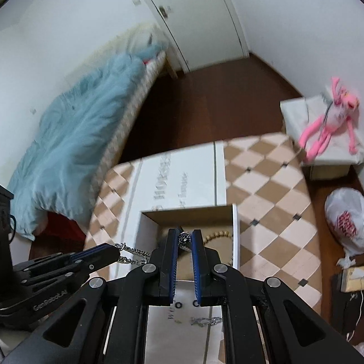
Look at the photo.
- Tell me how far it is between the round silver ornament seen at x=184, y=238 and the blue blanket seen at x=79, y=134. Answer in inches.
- 25.7 inches
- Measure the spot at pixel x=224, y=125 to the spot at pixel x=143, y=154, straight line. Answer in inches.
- Best guess: 25.3 inches.
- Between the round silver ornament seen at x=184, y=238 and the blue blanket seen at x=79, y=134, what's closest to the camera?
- The round silver ornament.
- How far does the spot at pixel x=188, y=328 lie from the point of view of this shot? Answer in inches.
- Somewhere near 8.8 inches.
